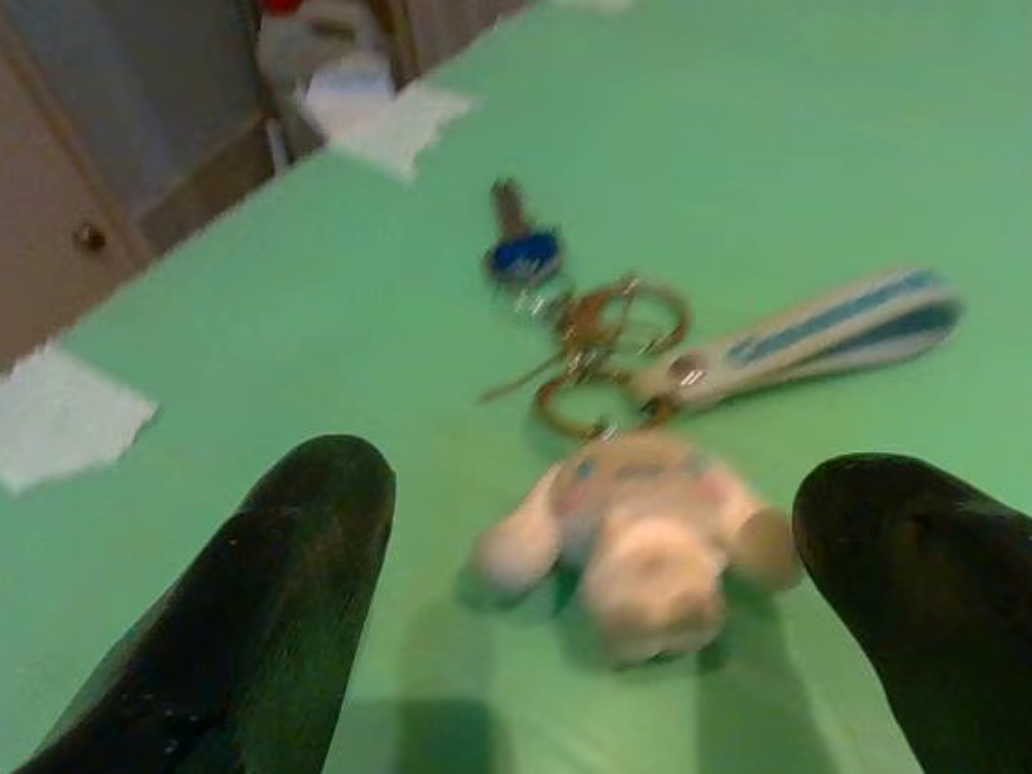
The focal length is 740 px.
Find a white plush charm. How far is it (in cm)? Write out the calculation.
Location: (645, 512)
Endpoints: (555, 465), (717, 632)
Apparent span = √((717 − 555)² + (632 − 465)²) = 233 px
True span ≈ 4.1 cm
Depth = focal length × true span ÷ apparent span = 740 × 4.1 ÷ 233 = 13.0 cm
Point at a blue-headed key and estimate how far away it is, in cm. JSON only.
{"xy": [525, 257], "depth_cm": 19.6}
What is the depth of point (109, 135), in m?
0.84
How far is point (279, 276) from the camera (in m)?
0.21
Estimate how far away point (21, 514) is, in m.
0.16
